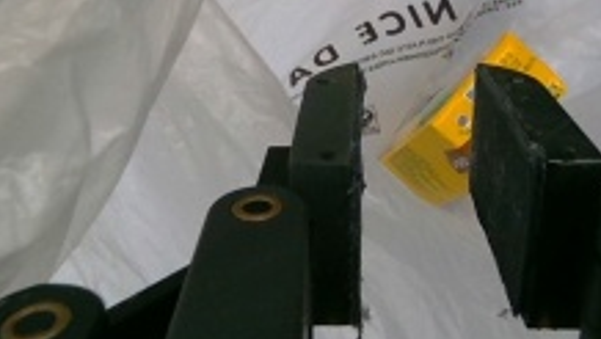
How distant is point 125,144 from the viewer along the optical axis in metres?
0.354

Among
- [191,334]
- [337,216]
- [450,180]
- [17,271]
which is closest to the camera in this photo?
[191,334]

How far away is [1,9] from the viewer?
353 mm

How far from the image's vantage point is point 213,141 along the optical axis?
0.357 m

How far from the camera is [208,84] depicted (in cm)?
36.4

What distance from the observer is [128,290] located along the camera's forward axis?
338mm

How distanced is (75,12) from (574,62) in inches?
12.11

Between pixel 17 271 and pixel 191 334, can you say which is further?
pixel 17 271

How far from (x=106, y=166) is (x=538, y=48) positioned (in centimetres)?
27.0

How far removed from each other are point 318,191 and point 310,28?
11.44 inches

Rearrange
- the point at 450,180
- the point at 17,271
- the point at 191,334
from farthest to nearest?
1. the point at 17,271
2. the point at 450,180
3. the point at 191,334

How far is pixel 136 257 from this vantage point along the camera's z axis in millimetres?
341

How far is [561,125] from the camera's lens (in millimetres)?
82

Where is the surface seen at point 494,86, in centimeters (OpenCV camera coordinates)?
(3.3, -1.4, 9.7)

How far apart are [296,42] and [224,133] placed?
0.069 metres

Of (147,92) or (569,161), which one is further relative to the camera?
(147,92)

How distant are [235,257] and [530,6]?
34.9 cm

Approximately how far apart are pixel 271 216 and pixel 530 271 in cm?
3.6

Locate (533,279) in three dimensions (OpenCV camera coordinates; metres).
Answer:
(0.032, 0.015, 0.081)

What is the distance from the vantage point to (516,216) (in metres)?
0.083

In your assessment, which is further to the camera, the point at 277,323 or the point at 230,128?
the point at 230,128

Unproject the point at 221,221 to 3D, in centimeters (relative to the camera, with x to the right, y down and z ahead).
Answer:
(-0.9, 0.6, 7.5)

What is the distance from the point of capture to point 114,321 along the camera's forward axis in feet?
0.232
